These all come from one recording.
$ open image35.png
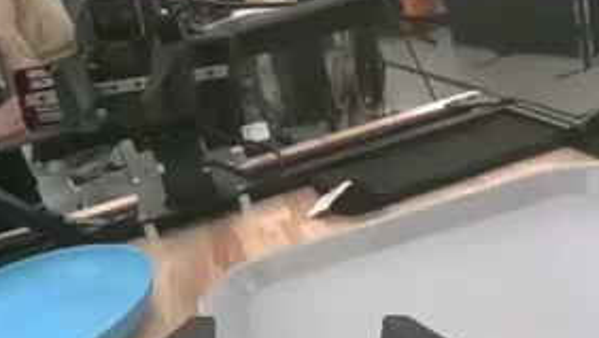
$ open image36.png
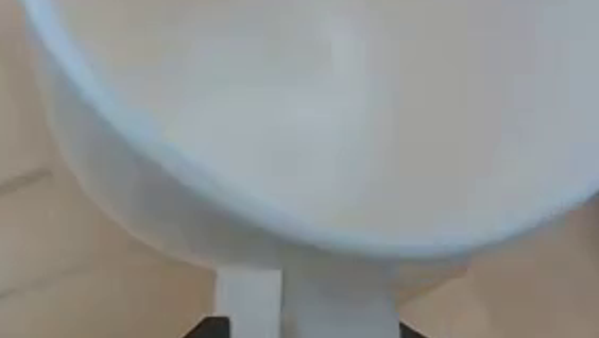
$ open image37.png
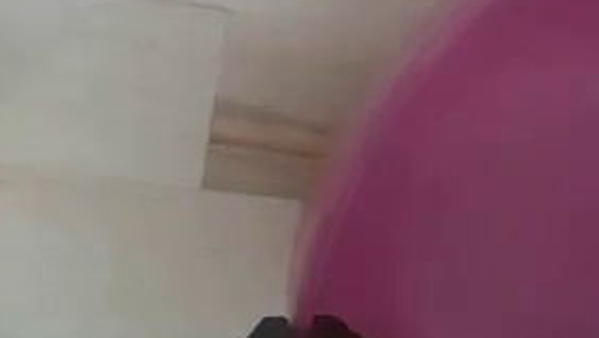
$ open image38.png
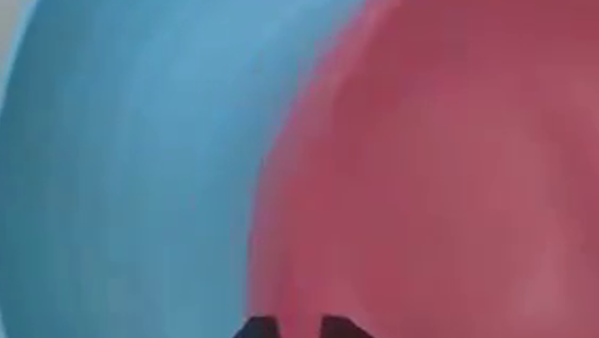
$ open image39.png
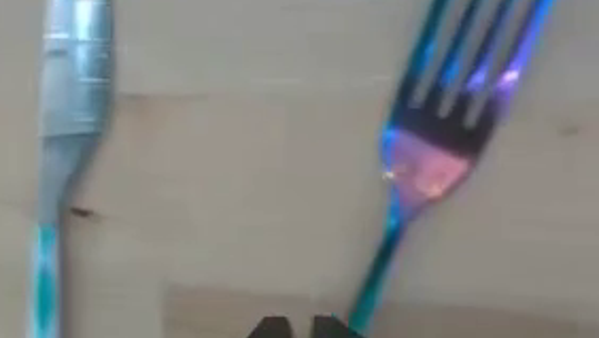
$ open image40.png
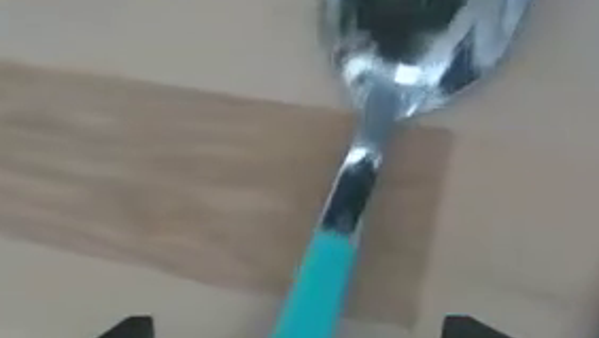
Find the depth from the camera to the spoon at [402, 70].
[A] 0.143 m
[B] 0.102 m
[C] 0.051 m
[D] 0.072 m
A
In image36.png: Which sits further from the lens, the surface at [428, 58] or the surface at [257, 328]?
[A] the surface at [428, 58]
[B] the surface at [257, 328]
A
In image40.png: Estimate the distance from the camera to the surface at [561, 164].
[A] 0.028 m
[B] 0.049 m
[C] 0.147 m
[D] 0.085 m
C
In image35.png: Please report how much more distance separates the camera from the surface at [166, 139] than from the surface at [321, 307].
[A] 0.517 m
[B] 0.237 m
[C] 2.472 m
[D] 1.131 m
B
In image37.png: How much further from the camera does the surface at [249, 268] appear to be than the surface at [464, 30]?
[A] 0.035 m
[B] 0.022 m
A
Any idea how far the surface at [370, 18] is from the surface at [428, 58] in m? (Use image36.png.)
0.016 m
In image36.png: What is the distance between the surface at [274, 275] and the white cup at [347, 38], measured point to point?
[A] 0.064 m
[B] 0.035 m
A
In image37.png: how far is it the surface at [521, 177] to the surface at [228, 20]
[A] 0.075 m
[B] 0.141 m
A
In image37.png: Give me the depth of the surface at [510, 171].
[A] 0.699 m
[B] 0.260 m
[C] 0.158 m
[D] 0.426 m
C
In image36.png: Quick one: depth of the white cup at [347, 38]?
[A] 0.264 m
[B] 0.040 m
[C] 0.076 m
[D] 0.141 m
D
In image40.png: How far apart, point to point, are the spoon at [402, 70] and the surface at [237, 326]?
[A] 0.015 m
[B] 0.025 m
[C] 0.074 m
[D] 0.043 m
C
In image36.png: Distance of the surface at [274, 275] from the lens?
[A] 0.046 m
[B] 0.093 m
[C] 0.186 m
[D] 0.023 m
B
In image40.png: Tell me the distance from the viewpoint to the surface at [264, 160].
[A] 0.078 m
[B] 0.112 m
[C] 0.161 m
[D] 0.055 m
C
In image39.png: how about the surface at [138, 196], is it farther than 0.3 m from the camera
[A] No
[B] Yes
A
